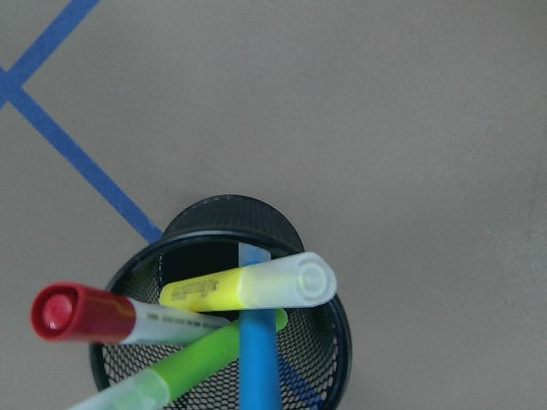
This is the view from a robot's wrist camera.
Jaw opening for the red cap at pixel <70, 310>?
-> 0.6 in.
